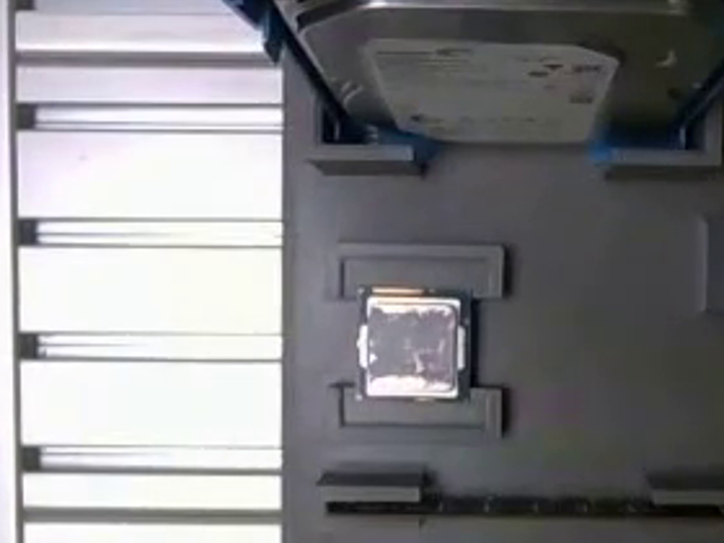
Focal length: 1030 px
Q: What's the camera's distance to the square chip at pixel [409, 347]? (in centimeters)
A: It's 33 cm away.
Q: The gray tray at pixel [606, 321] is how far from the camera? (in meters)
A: Estimated at 0.34 m.
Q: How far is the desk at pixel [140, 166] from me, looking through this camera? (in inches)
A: Depth: 14 in.
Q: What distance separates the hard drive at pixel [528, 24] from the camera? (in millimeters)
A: Close to 212 mm.
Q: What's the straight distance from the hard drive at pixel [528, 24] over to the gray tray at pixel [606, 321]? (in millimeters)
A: Close to 150 mm.
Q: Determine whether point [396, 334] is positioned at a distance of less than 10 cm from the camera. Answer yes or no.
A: no
